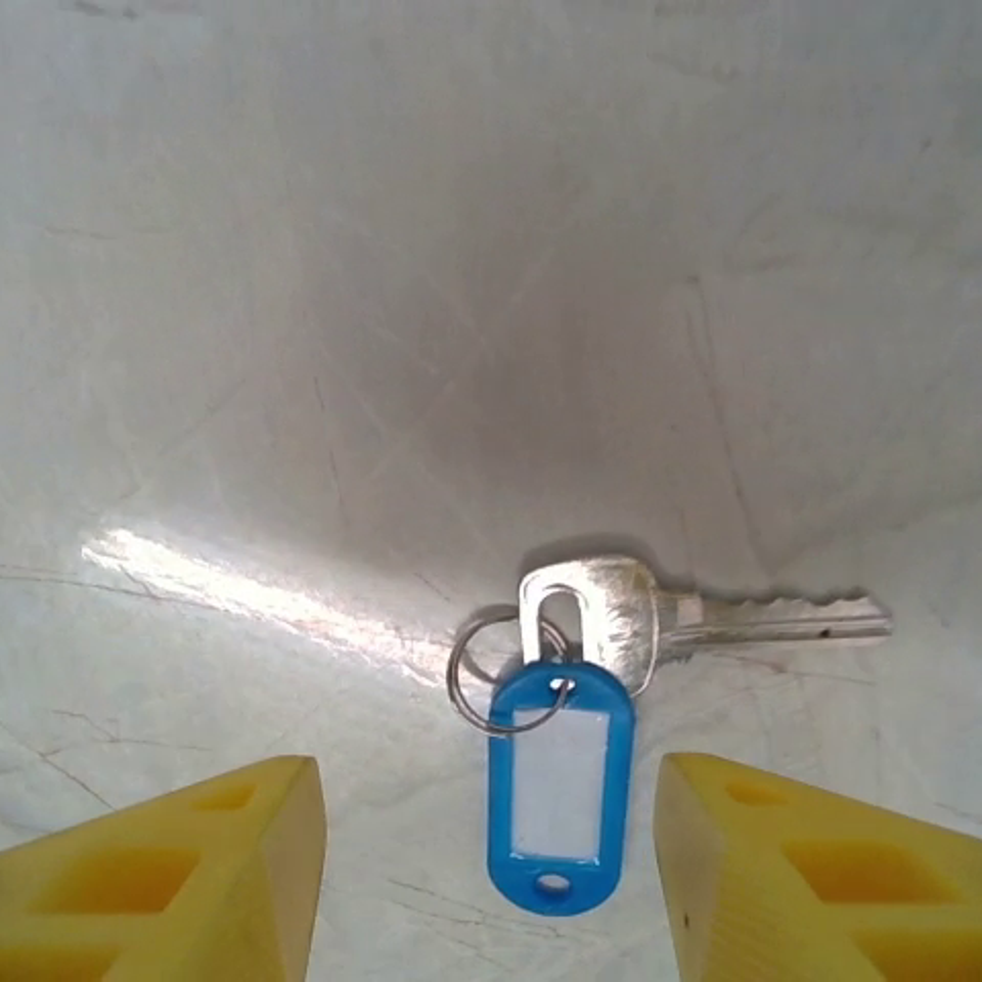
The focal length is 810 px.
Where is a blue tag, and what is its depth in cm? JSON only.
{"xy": [557, 776], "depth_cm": 12.9}
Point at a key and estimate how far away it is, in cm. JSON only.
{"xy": [639, 625], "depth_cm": 11.9}
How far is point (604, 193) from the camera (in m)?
0.101
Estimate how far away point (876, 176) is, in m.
0.097
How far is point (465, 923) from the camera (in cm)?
14.0
